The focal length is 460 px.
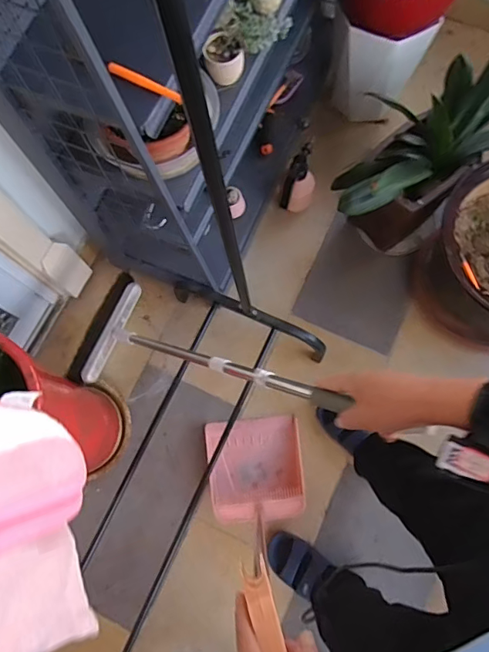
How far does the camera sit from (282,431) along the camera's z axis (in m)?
1.20

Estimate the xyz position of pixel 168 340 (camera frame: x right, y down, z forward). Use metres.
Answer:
(-0.213, 0.040, 1.298)

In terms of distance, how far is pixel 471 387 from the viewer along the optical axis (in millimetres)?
398

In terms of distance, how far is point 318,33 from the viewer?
126.6 cm

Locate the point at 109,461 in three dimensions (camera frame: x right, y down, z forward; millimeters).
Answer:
(-349, 349, 1192)

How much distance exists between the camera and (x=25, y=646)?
16.5cm

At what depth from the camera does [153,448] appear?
3.940 ft

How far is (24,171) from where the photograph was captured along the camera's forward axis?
0.97 meters

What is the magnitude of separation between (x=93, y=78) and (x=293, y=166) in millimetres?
714

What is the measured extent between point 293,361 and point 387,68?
2.614 feet

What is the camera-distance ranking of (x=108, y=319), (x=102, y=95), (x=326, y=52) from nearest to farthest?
(x=102, y=95), (x=108, y=319), (x=326, y=52)

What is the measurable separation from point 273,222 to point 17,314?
0.73 metres

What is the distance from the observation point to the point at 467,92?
1.02 m

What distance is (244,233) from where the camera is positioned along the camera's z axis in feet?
4.22

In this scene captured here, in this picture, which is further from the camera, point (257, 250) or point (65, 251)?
point (257, 250)

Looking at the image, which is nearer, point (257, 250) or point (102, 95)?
point (102, 95)

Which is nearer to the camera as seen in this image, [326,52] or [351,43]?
[351,43]

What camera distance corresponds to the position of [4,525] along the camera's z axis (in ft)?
0.57

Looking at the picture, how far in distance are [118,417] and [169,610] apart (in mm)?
480

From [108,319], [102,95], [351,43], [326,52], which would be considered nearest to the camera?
[102,95]

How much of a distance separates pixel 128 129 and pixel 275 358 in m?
0.77

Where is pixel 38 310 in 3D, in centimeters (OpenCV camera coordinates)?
(-55.7, -4.3, 125.2)

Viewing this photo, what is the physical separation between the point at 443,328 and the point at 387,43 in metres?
0.73
